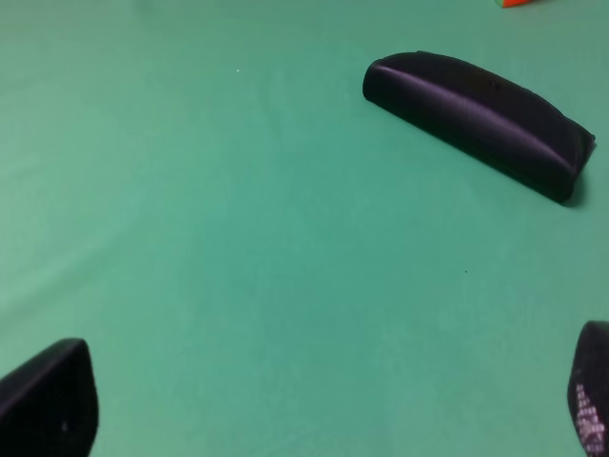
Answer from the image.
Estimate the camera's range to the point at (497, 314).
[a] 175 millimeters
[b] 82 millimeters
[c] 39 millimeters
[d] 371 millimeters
d
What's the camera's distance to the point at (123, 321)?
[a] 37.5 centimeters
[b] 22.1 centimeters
a
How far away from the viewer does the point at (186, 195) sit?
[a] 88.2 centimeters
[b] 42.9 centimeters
b
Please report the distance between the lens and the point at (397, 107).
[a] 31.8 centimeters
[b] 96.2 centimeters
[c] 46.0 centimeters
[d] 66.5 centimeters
c
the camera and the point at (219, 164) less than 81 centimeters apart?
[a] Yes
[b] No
a
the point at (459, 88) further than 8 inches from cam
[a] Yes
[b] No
a
